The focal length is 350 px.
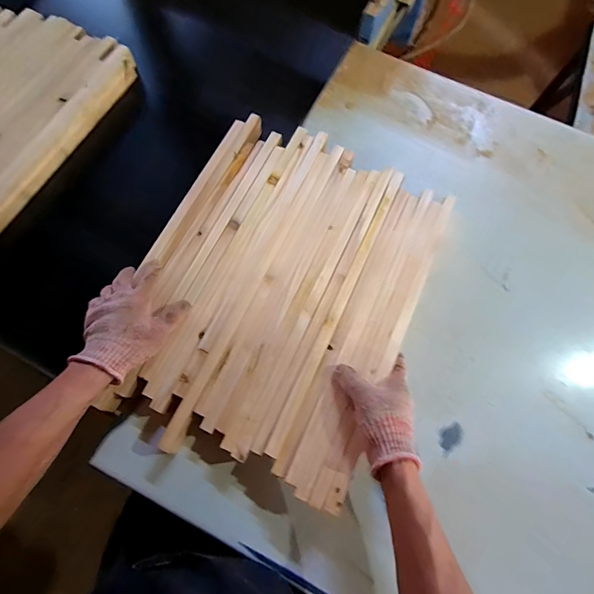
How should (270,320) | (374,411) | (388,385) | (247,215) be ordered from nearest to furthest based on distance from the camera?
(374,411), (388,385), (270,320), (247,215)

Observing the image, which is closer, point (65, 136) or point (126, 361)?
point (126, 361)

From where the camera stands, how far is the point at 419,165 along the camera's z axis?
0.633m

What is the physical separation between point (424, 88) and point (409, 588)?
32.08 inches

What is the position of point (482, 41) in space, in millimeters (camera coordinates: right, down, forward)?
(1028, -1415, 1939)

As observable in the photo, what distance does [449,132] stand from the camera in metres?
0.672

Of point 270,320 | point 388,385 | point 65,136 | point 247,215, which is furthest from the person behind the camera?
point 65,136

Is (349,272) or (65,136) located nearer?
(349,272)

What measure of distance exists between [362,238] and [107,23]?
2.826 feet

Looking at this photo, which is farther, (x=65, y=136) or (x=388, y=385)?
(x=65, y=136)

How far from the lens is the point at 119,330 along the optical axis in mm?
450

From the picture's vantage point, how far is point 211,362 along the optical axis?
48.9 centimetres

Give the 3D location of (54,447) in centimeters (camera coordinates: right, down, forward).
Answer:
(-27.6, 17.1, 39.8)

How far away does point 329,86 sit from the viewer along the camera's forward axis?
27.56 inches

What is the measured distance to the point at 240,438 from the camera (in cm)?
45.7

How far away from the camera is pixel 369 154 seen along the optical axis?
2.069 feet

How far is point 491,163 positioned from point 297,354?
530mm

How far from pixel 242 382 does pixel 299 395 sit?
80mm

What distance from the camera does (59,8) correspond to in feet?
2.684

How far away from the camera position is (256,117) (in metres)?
0.640

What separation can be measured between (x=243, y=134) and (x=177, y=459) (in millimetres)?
544

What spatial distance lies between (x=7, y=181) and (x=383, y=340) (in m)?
0.666

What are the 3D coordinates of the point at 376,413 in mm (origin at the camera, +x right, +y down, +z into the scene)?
(94, 137, 412)
